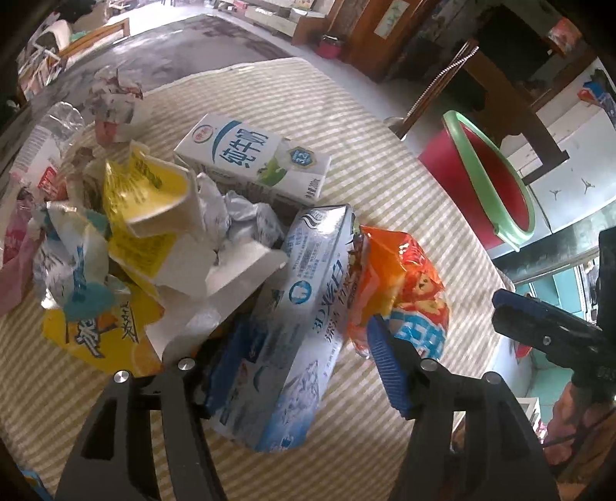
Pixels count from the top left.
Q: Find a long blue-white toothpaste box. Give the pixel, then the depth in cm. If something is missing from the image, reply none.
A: [304, 305], 12 centimeters
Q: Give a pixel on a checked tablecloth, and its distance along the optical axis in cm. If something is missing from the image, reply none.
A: [366, 154], 24 centimeters
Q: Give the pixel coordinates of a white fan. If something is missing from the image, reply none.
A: none
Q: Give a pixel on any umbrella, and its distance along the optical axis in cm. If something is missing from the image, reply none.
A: none
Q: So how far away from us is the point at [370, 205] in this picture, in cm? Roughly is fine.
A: 21 centimeters.
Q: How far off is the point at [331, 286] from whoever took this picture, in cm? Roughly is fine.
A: About 13 centimeters.
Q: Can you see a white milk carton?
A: yes
